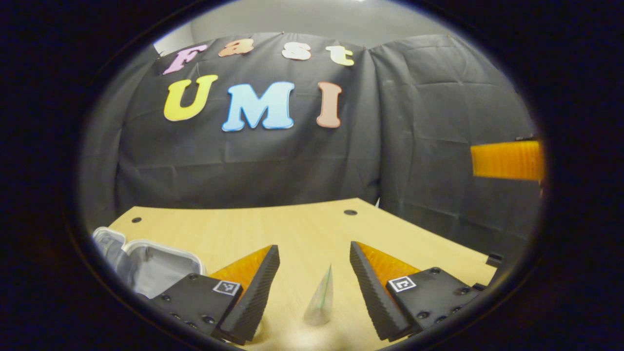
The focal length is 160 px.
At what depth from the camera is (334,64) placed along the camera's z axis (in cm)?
76.1

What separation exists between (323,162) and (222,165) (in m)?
0.545

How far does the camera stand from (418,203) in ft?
2.371

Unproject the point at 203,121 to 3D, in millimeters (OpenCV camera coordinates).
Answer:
(-585, -354, 630)

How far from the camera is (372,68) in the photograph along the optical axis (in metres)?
0.738

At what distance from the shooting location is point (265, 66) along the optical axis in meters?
0.684

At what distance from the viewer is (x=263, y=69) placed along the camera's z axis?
2.250 feet

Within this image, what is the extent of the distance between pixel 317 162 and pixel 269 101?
477mm

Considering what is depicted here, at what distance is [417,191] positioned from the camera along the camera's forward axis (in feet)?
2.364

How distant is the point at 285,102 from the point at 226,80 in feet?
1.363

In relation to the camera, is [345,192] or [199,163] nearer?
[199,163]

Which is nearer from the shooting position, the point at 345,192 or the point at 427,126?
the point at 427,126

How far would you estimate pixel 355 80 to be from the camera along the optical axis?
788mm

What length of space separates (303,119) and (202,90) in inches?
26.26

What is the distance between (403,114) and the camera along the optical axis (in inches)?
27.93

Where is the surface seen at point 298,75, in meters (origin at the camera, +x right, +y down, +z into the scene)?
(-0.082, -0.710, 0.741)

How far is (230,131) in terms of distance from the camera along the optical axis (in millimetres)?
690

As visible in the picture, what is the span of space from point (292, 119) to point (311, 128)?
11.5 cm

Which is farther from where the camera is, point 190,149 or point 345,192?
point 345,192

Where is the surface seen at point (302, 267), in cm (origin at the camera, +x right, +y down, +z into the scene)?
(-2.2, 23.1, 30.7)

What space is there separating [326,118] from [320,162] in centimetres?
27.8
